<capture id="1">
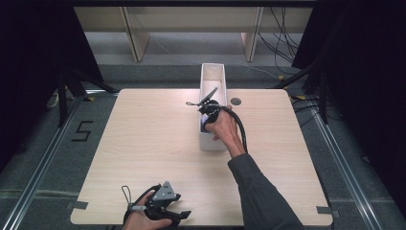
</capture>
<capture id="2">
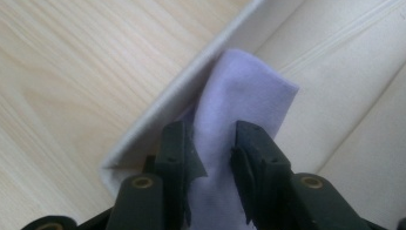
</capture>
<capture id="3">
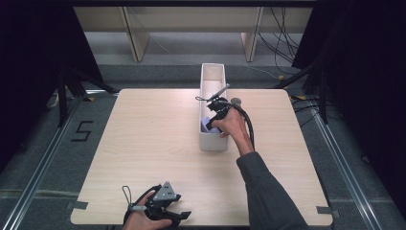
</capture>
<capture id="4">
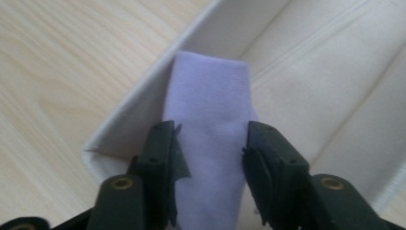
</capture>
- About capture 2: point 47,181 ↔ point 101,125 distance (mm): 58
